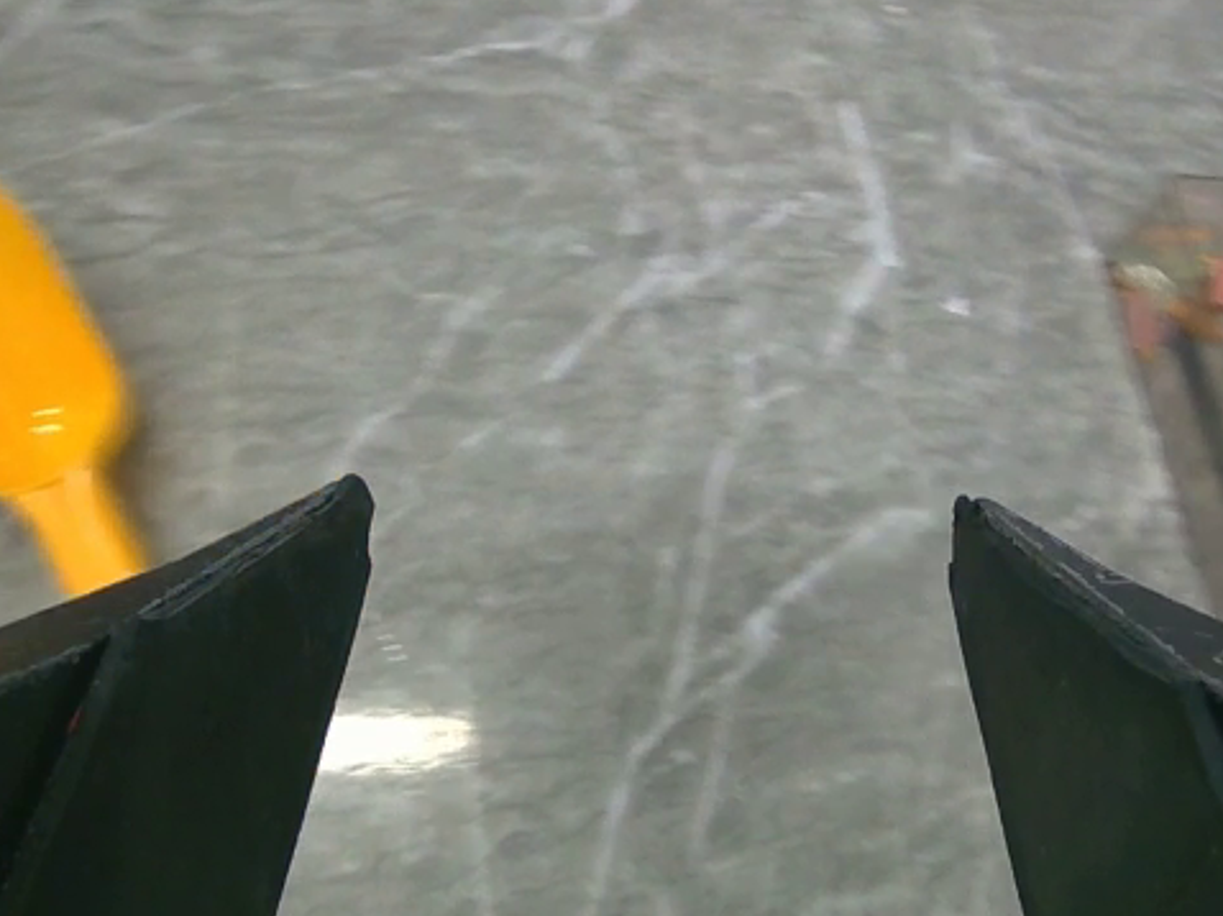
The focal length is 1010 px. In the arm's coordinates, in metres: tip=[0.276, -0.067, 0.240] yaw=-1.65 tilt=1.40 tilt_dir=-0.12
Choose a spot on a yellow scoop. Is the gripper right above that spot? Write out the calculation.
Yellow scoop: pixel (1, 364)
Spot straight below the gripper: (526, 765)
Offset right in the picture ≈ -0.183 m
Offset up in the picture ≈ 0.106 m
Picture right, in the arm's axes = (cos(yaw), sin(yaw)) = (cos(-1.65), sin(-1.65)) = (-0.079, -0.997)
Picture up, in the arm's axes = (-sin(yaw), cos(yaw)) = (0.997, -0.079)
Move = offset right * picture right + offset up * picture up = -0.183 * (-0.079, -0.997) + 0.106 * (0.997, -0.079) = (0.120, 0.174) m
Target = tip + move = (0.276, -0.067) + (0.120, 0.174) = (0.396, 0.107) m
Distance to move = sqrt(0.120^2 + 0.174^2) = 0.211 m
Lined up (within 0.02 m)? 0.211 >= 0.02, so no
